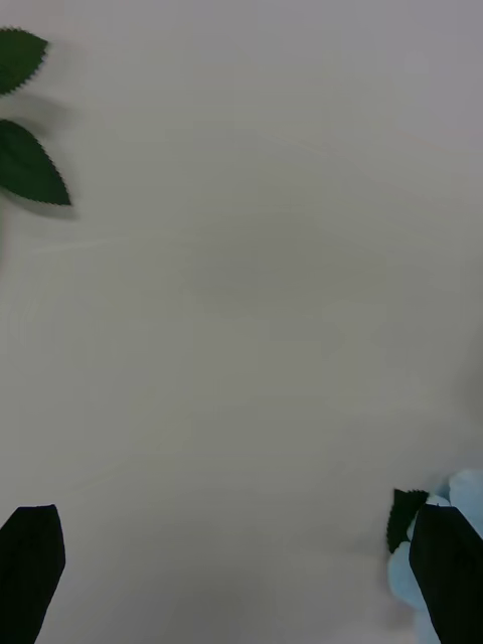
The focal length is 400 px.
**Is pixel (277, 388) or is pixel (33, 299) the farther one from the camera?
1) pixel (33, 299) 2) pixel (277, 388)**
2

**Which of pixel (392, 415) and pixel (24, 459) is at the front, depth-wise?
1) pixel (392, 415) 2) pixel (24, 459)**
2

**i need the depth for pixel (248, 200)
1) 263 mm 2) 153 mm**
1

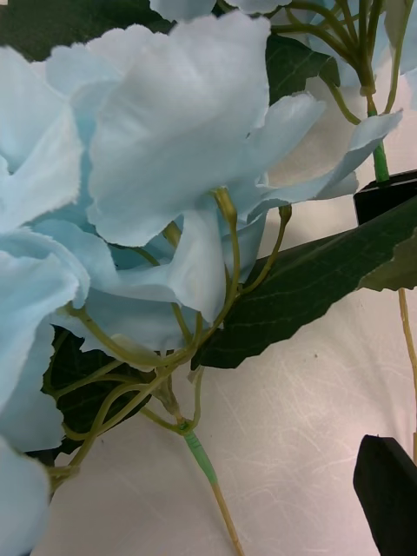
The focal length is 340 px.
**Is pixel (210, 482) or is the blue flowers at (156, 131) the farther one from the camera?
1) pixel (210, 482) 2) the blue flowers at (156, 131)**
1

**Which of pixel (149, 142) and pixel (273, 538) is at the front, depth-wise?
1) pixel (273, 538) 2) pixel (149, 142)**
2

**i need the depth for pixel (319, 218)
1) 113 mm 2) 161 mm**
2

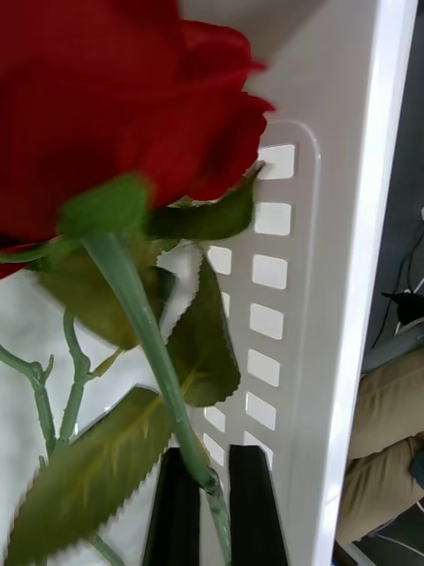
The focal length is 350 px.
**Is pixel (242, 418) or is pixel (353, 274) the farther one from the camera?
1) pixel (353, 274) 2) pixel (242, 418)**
2

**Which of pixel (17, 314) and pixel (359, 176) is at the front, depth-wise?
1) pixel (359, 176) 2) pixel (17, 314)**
1

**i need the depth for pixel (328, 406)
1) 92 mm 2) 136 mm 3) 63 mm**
2

